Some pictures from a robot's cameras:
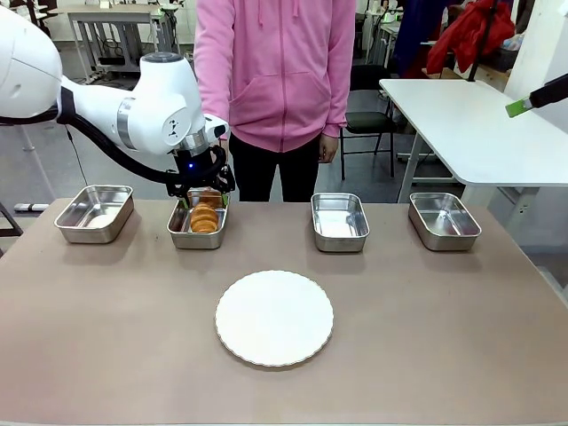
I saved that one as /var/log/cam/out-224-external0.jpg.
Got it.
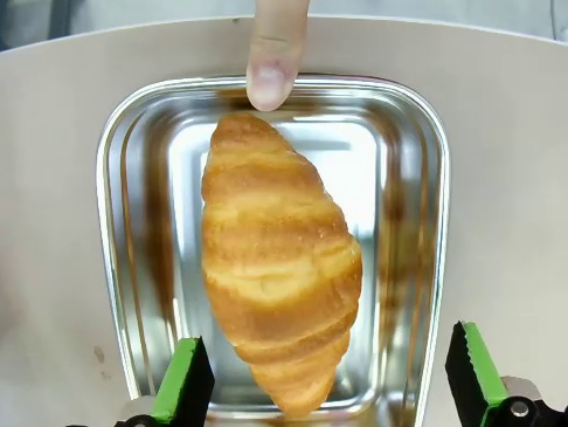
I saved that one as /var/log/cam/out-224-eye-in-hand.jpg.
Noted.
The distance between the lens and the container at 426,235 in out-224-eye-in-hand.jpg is 16 cm.
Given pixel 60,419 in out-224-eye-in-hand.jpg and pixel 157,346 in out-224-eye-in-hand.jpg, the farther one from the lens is pixel 60,419 in out-224-eye-in-hand.jpg.
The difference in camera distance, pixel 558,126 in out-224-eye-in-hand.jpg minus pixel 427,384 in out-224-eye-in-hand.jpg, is 3 cm.
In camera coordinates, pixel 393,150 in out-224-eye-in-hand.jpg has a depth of 19 cm.
